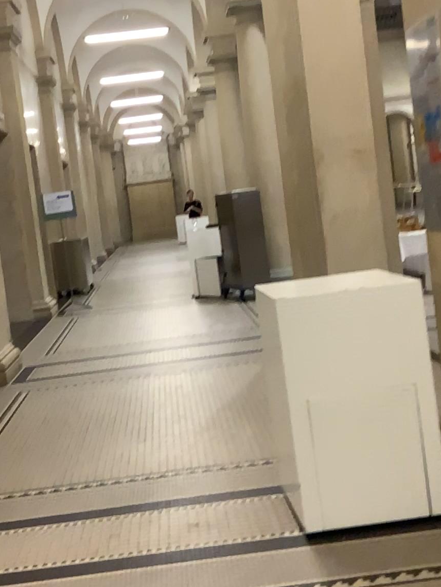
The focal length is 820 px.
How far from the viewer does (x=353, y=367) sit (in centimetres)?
341

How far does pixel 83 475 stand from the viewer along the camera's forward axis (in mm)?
4477

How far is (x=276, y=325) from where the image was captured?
135 inches

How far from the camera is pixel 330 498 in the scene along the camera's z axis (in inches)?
136

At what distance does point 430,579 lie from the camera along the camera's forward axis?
2993mm

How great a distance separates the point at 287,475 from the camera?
3903 millimetres

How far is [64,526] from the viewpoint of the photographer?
384 centimetres

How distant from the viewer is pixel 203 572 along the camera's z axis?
3236mm

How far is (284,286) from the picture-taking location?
3487 mm
